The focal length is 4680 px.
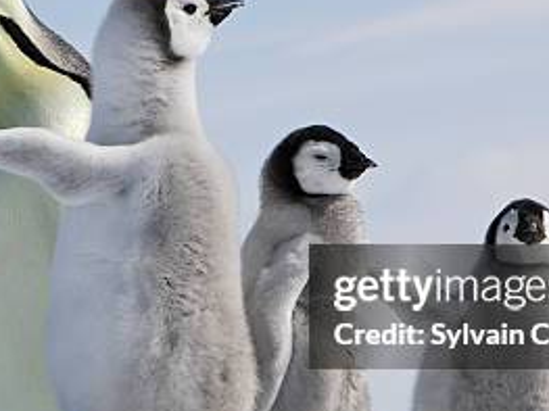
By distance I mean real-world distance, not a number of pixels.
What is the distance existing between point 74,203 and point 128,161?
13 cm

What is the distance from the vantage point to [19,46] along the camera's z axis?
36.6ft

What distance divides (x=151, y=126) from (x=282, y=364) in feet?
1.97

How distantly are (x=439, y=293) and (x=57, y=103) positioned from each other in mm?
1052

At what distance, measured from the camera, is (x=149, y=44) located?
9.17m

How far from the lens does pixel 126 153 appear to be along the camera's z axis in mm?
8894

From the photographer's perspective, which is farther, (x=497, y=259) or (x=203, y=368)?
(x=497, y=259)

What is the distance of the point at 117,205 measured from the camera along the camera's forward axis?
8.87 metres

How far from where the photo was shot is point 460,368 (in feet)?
34.1

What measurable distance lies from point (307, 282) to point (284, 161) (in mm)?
364

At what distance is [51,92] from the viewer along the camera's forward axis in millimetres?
10975

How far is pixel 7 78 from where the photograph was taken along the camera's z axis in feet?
36.3

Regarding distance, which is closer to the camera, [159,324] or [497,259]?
[159,324]

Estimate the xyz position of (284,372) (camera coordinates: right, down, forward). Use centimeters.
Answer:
(2, 34, 955)

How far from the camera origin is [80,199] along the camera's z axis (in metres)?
8.85

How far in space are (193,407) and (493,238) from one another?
6.02 ft

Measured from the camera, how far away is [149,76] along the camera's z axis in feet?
30.0

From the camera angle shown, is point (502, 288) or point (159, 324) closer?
point (159, 324)

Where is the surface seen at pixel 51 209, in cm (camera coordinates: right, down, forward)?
(-51, 1, 1070)

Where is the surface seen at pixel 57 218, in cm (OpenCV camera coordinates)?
(-50, 3, 1069)

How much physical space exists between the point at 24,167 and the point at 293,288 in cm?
89
